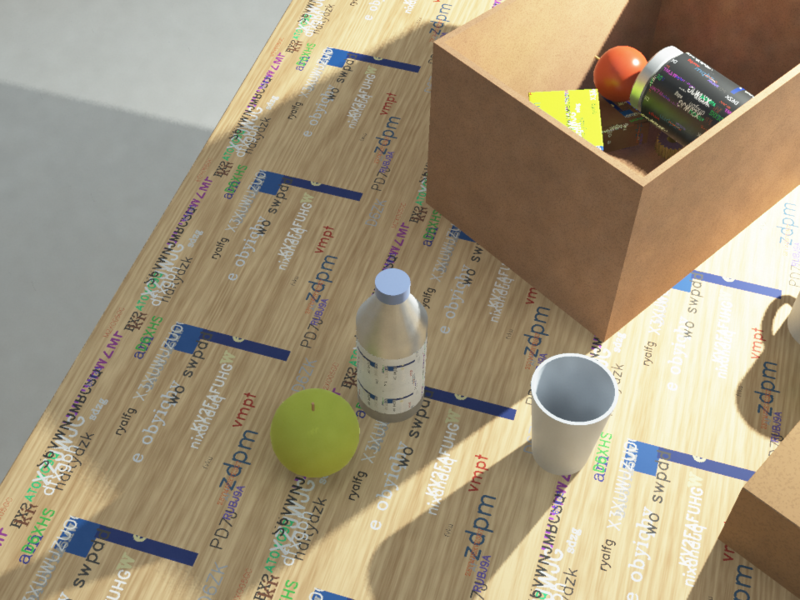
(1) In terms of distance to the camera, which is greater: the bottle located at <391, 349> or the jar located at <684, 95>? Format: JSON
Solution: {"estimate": "jar"}
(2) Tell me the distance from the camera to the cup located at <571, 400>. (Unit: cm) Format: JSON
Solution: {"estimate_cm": 105.5}
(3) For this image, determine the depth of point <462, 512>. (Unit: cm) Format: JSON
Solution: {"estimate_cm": 102.9}
